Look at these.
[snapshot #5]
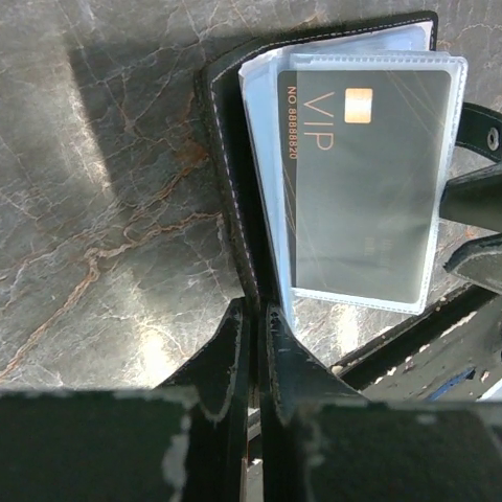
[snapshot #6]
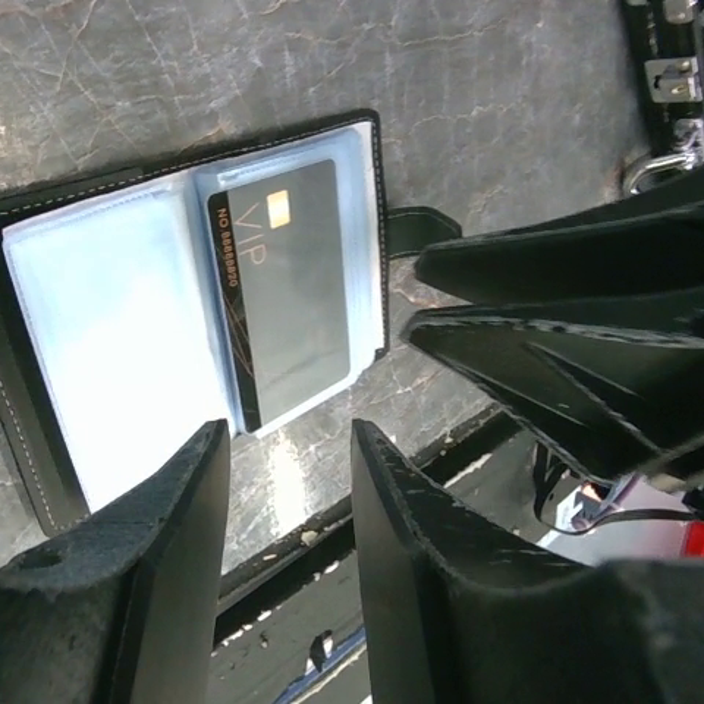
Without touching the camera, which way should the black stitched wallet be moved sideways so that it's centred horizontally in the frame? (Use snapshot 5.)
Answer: Left.
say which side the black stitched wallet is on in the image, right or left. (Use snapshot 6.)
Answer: Left.
